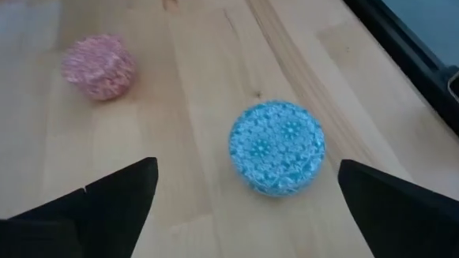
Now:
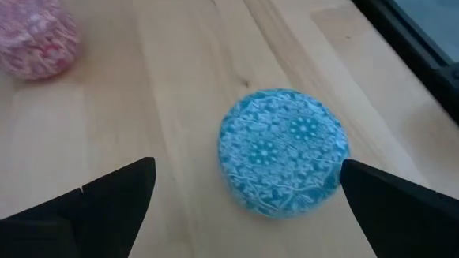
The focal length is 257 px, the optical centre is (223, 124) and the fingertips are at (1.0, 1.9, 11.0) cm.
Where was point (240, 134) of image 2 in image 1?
[244, 135]
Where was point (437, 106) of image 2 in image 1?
[427, 110]
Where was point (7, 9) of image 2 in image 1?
[88, 54]
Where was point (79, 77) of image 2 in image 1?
[134, 96]
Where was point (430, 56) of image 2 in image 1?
[423, 63]
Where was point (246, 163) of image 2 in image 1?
[247, 155]
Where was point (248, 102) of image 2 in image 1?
[251, 112]
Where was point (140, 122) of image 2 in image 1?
[176, 128]
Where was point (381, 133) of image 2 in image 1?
[371, 133]
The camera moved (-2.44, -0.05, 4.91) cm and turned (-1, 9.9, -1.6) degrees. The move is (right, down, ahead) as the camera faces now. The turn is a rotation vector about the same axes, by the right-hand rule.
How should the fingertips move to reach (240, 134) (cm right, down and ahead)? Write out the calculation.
In image 1: (244, 135)
Lens distortion: small
Corrected for the turn = (244, 135) rotated by (1, -9.9, 1.6) degrees = (199, 130)
Disparity in x = 199 − 240 = -41 px
Pixels from centre = 199 − 223 = -24 px
Depth = (focal length × move right − pixels from centre × move ahead) ÷ disparity = (257 × (-2.44) − (-24) × 4.91) ÷ (-41) = (-627.08 − (-117.84)) ÷ (-41) = -509.24 ÷ (-41) = 12.4 cm
Right of the camera = (x − centre x) × depth ÷ focal length = (240 − 223) × 12.4 ÷ 257 = 0.8 cm
Down from the camera = (y − centre y) × depth ÷ focal length = (134 − 124) × 12.4 ÷ 257 = 0.5 cm
From the fingertips = (right, down, depth) − fingertips = (0.8, 0.5, 12.4) − (1.0, 1.9, 11.0) = (-0.2, -1.4, 1.4) cm
Would the fingertips close on that exact spot? no
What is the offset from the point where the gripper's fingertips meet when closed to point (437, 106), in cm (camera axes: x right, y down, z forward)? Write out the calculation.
In image 1: (427, 110)
Lens distortion: small
Corrected for the turn = (427, 110) rotated by (1, -9.9, 1.6) degrees = (363, 112)
Disparity in x = 363 − 437 = -74 px
Pixels from centre = 363 − 223 = 140 px
Depth = (focal length × move right − pixels from centre × move ahead) ÷ disparity = (257 × (-2.44) − 140 × 4.91) ÷ (-74) = (-627.08 − 687.4) ÷ (-74) = -1314.48 ÷ (-74) = 17.8 cm
Right of the camera ≈ 15.1 cm
Down from the camera ≈ -1.3 cm
From the fingertips = (right, down, depth) − fingertips = (15.1, -1.3, 17.8) − (1.0, 1.9, 11.0) = (14.1, -3.2, 6.8) cm
Would the fingertips close on that exact spot? no
